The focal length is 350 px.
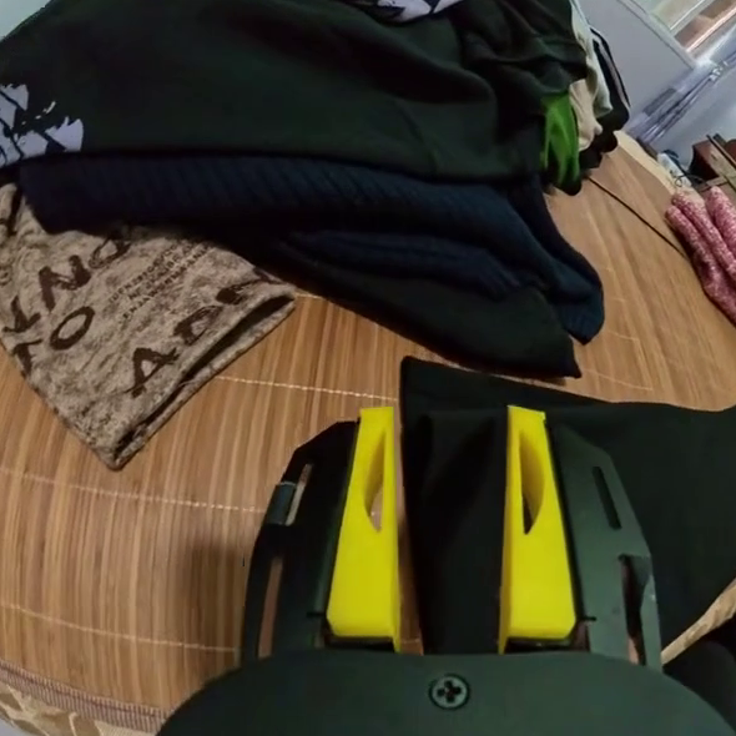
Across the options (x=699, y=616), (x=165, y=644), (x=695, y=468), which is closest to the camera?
(x=165, y=644)

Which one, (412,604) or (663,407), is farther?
(663,407)

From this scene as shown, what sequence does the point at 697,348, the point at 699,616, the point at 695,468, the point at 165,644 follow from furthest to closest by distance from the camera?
1. the point at 697,348
2. the point at 695,468
3. the point at 699,616
4. the point at 165,644

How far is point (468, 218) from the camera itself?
0.331 m

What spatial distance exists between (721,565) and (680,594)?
0.431 feet

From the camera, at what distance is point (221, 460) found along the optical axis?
9.72 inches

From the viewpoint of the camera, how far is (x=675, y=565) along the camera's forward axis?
0.267m

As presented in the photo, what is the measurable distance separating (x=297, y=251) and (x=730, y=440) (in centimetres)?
75.7

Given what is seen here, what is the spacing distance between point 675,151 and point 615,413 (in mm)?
2917

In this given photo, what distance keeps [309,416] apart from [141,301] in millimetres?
181

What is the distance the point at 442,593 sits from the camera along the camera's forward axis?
0.725 feet

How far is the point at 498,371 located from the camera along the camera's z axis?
1.114 ft

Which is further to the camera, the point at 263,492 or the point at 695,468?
the point at 695,468

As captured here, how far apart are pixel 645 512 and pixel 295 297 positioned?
0.436 meters

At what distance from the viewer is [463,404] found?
1.003ft

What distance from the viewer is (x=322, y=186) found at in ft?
0.957

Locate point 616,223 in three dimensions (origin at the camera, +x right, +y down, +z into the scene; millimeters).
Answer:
(534, -349, 634)

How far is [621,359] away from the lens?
0.397 m

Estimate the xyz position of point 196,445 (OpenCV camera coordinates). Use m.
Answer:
(-0.130, 0.053, 0.248)

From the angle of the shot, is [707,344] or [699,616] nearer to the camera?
[699,616]

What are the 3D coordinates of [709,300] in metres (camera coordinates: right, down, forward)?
(0.993, -0.252, 0.723)

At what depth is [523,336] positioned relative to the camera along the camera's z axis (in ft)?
1.117

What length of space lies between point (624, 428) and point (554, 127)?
0.428m
